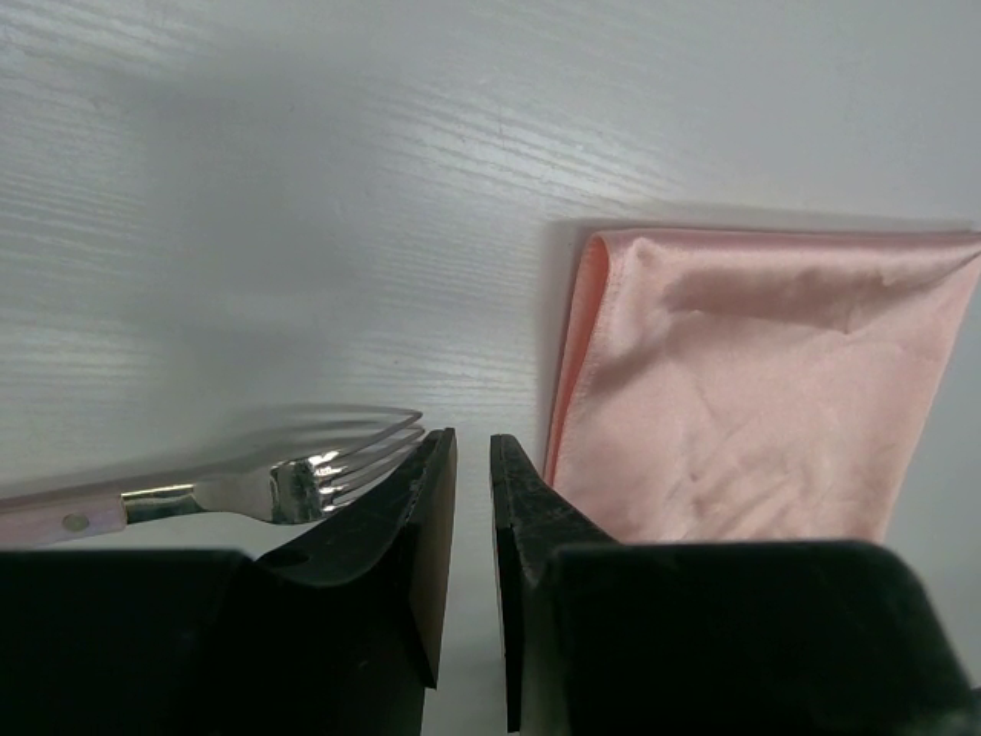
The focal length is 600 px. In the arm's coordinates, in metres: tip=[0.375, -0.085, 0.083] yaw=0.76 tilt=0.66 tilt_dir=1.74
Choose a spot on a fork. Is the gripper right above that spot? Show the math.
Fork: at (339, 459)
Spot straight below the gripper: (395, 357)
Offset right in the image ≈ -0.023 m
Offset up in the image ≈ -0.033 m
Image right, in the arm's axes = (cos(yaw), sin(yaw)) = (cos(0.76), sin(0.76)) = (0.725, 0.689)
Image up, in the arm's axes = (-sin(yaw), cos(yaw)) = (-0.689, 0.725)
Move = offset right × image right + offset up × image up = -0.023 × (0.725, 0.689) + (-0.033) × (-0.689, 0.725) = (0.006, -0.040) m
Goal = tip + move = (0.375, -0.085) + (0.006, -0.040) = (0.381, -0.125) m
Distance to move = √(0.006² + (-0.040)²) = 0.040 m
Lined up (within 0.02 m)? 0.040 ≥ 0.02, so no
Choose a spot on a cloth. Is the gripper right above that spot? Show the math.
Cloth: at (751, 374)
Spot straight below the gripper: (395, 357)
Offset right in the image ≈ 0.173 m
Offset up in the image ≈ -0.033 m
Image right, in the arm's axes = (cos(yaw), sin(yaw)) = (cos(0.76), sin(0.76)) = (0.725, 0.689)
Image up, in the arm's axes = (-sin(yaw), cos(yaw)) = (-0.689, 0.725)
Move = offset right × image right + offset up × image up = 0.173 × (0.725, 0.689) + (-0.033) × (-0.689, 0.725) = (0.148, 0.095) m
Goal = tip + move = (0.375, -0.085) + (0.148, 0.095) = (0.523, 0.010) m
Distance to move = √(0.148² + 0.095²) = 0.176 m
Lined up (within 0.02 m)? 0.176 ≥ 0.02, so no
